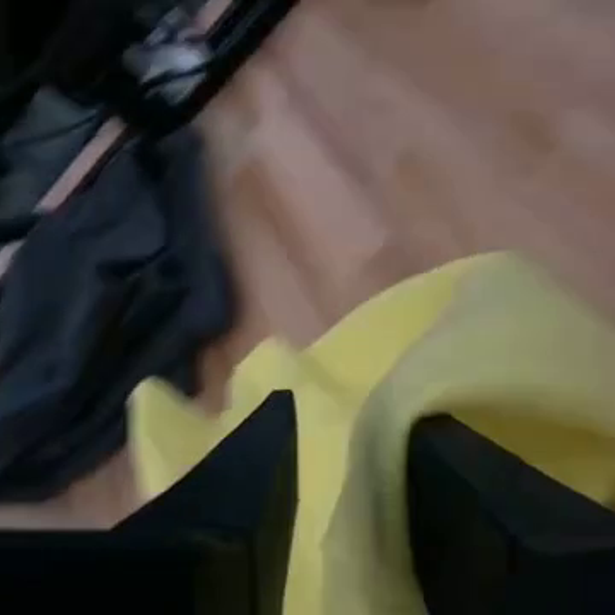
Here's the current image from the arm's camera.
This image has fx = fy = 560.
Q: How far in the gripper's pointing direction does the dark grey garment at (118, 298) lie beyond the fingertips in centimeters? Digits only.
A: 25.4
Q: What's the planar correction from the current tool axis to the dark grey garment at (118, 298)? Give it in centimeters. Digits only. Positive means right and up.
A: (-12.5, -6.7)
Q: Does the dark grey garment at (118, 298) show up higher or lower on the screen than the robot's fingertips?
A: higher
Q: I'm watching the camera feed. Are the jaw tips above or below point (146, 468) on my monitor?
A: above
